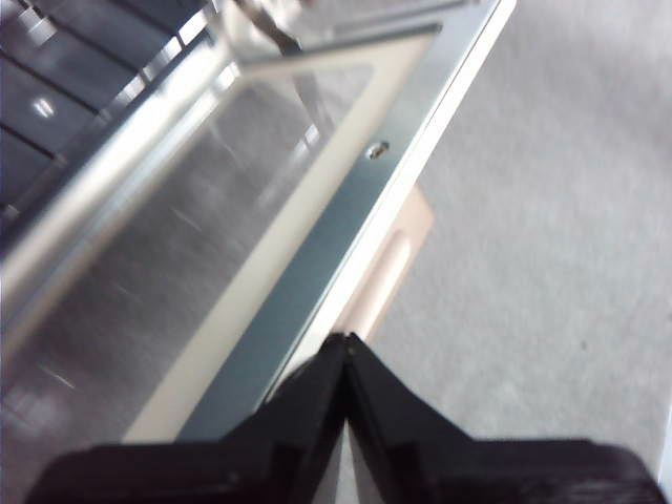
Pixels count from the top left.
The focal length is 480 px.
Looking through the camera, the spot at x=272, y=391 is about 0.108 metres away.
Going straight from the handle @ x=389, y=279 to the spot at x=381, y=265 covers 0.006 metres.
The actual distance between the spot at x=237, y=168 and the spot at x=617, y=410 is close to 0.275 metres.
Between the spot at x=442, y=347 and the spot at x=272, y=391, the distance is 0.194 metres.
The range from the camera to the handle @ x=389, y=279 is 0.152 metres.
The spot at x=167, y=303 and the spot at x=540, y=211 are 0.246 metres apart.
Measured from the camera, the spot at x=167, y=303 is 0.260 metres away.
